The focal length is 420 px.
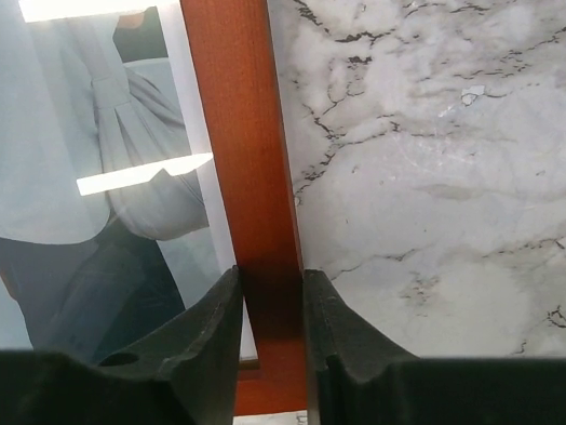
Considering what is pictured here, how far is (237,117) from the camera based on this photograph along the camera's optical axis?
124mm

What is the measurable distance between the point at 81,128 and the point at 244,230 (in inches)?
2.51

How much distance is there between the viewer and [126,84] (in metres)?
0.134

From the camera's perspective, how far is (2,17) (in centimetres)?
12.9

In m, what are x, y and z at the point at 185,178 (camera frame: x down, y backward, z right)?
(-0.011, -0.145, -0.033)

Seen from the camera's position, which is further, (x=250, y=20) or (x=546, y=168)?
(x=546, y=168)

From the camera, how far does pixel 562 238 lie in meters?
0.152

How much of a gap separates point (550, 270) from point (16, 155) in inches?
7.84

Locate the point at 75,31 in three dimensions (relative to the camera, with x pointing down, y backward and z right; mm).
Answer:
(-54, -129, -62)

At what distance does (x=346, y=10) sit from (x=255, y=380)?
13.2 cm

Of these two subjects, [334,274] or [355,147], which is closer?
[355,147]

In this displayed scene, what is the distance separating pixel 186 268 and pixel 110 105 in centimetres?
6.2

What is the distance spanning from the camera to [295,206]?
0.151 metres

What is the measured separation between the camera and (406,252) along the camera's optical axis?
157mm

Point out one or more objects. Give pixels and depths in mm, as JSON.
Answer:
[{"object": "rail", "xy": [230, 104], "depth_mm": 122}]

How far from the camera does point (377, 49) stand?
0.423 feet

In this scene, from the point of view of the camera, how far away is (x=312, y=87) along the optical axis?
134mm

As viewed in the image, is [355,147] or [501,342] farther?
[501,342]
